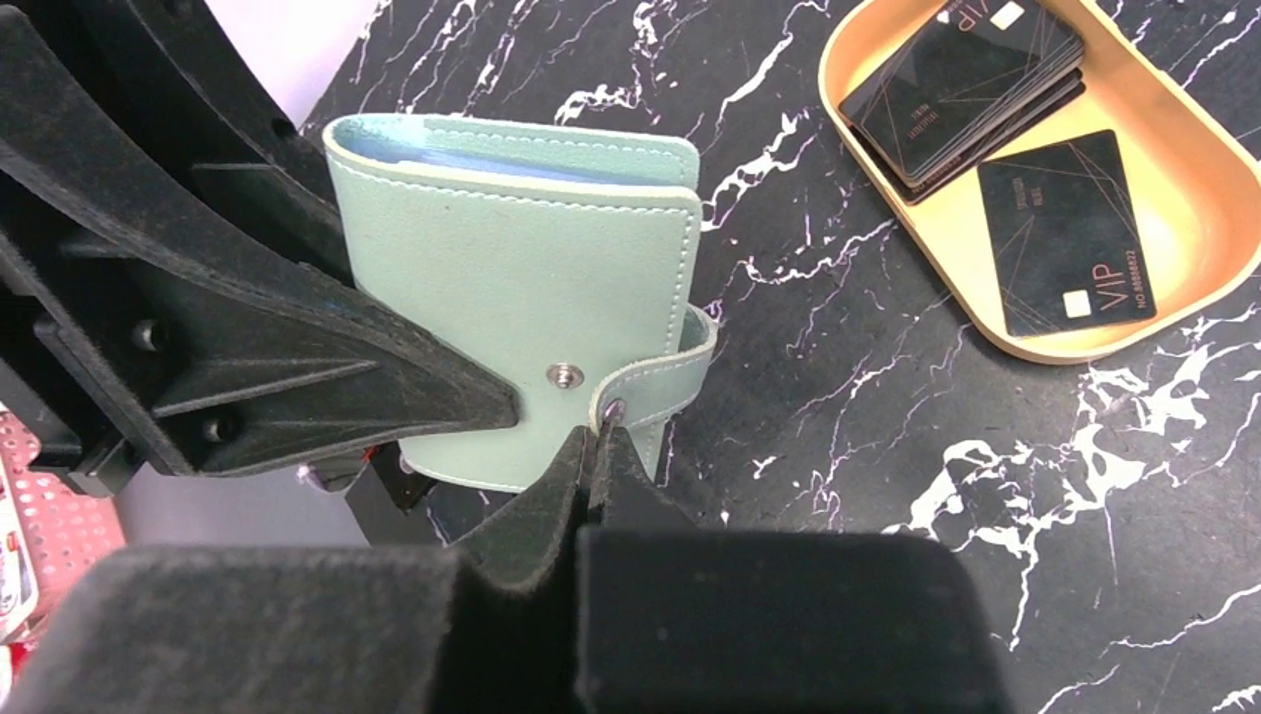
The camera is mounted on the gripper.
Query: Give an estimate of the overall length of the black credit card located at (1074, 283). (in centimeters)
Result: I make the black credit card located at (1074, 283) about 8.3 centimeters.
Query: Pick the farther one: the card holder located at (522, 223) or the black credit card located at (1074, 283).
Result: The more distant is the black credit card.
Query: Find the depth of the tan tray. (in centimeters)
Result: Looks like 25.5 centimeters.
